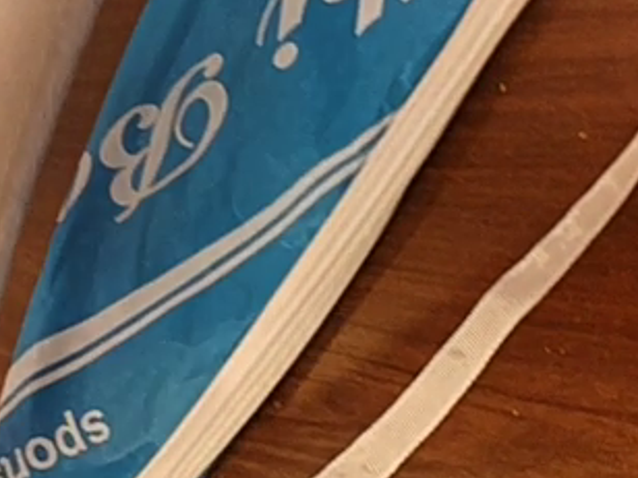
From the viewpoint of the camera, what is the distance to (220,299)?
275 millimetres

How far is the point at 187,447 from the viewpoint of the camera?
0.885 feet

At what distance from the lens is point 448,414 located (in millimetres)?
239

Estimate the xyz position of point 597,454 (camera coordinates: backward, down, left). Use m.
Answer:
(-0.211, 0.072, -0.090)

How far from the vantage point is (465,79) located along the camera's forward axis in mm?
251

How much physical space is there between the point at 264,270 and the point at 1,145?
0.449 feet

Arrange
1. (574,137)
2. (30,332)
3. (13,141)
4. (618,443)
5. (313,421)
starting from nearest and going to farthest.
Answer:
1. (13,141)
2. (618,443)
3. (574,137)
4. (313,421)
5. (30,332)

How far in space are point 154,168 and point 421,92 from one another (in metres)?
0.12

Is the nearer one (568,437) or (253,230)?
(568,437)

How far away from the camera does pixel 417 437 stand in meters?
0.24

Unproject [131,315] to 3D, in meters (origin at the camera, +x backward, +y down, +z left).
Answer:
(-0.288, 0.033, 0.079)

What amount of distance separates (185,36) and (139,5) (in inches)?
3.52

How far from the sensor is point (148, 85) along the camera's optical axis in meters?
0.31

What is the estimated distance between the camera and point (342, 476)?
25.3 cm

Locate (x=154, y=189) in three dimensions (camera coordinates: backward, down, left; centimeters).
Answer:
(-29.6, -2.1, 7.1)

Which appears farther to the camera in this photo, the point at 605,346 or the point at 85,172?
the point at 85,172

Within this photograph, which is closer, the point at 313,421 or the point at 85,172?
the point at 313,421

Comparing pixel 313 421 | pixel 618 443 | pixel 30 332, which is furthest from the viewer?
pixel 30 332

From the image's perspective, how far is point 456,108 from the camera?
0.27 m

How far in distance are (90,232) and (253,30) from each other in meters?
0.11

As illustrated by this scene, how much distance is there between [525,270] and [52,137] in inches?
10.97

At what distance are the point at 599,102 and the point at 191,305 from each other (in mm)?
176

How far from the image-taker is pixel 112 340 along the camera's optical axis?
288 mm
